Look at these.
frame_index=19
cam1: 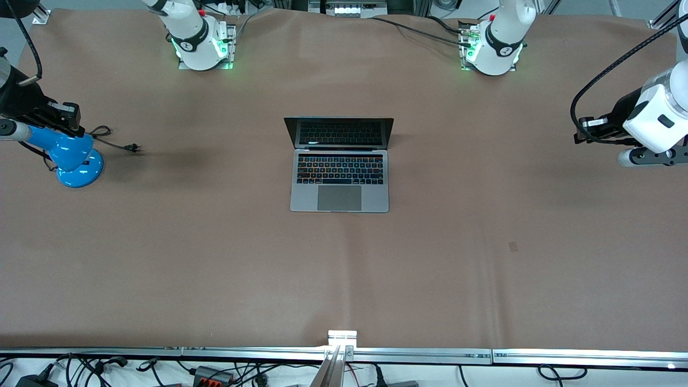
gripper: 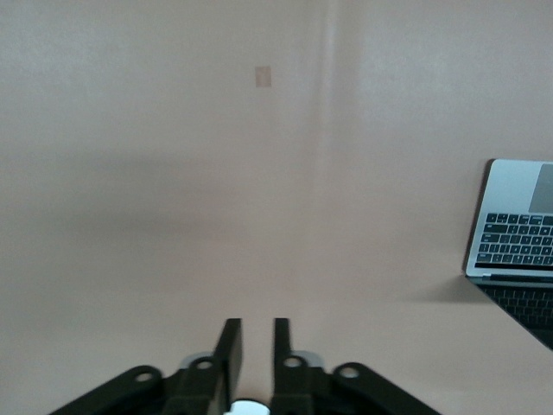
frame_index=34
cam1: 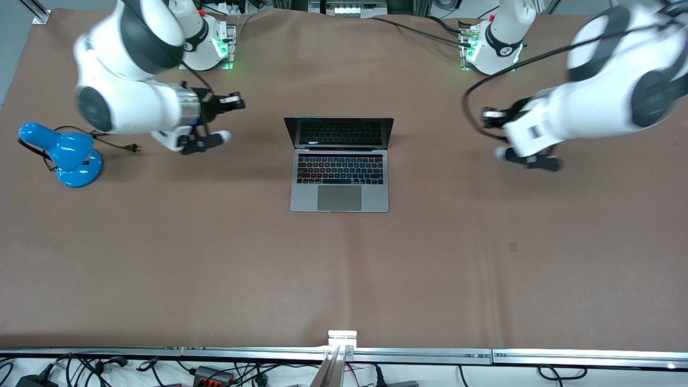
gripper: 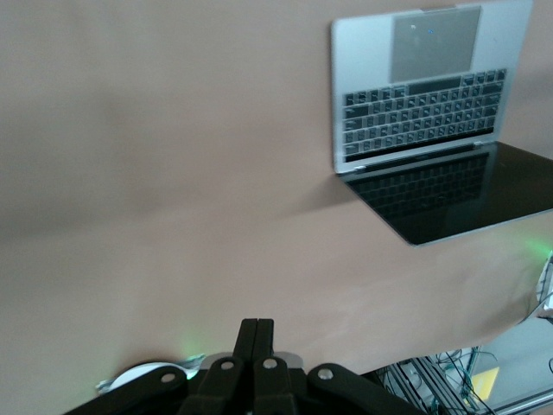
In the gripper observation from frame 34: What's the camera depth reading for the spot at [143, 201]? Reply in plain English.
The camera is separated from the spot at [143, 201] by 17.8 inches.

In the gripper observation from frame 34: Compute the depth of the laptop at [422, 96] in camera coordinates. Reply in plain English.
The laptop at [422, 96] lies at roughly 19.4 inches from the camera.

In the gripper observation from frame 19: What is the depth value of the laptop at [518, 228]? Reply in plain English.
Looking through the camera, the laptop at [518, 228] is about 22.7 inches away.

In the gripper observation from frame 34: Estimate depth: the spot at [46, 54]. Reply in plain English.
The depth of the spot at [46, 54] is 13.6 inches.

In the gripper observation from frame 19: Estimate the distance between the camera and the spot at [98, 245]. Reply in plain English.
Along the camera's viewing axis, the spot at [98, 245] is 22.2 inches out.

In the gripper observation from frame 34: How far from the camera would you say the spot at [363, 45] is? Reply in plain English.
The camera is separated from the spot at [363, 45] by 17.1 inches.

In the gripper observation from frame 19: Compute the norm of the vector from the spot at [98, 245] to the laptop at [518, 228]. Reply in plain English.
The spot at [98, 245] and the laptop at [518, 228] sit about 28.5 inches from each other.

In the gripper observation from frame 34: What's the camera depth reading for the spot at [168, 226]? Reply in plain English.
The spot at [168, 226] is at a depth of 18.9 inches.

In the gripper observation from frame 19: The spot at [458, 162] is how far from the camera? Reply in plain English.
As far as I can tell, the spot at [458, 162] is 21.3 inches from the camera.

